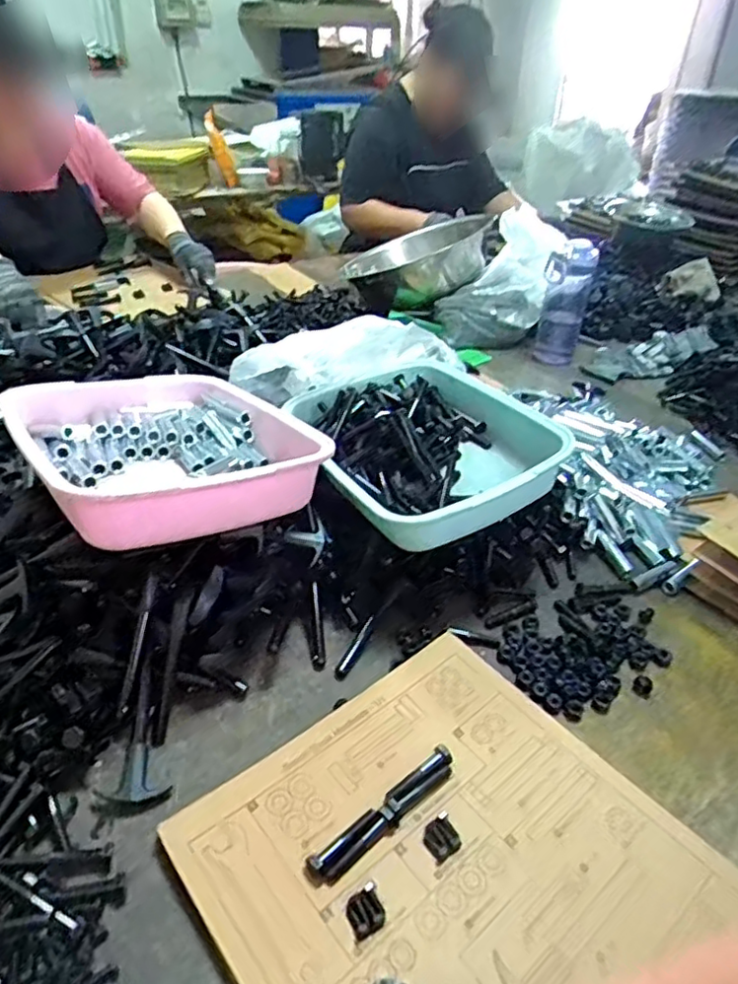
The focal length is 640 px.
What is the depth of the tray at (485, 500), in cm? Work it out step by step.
Opposite edges: (285, 405), (575, 445)
Actual span ≈ 33.2 cm
Span in the image = sqrt((575 - 285)^2 + (445 - 405)^2) = 293 px
Depth = focal length * actual span / span in the image = 640 * 33.2 / 293 = 72.5 cm
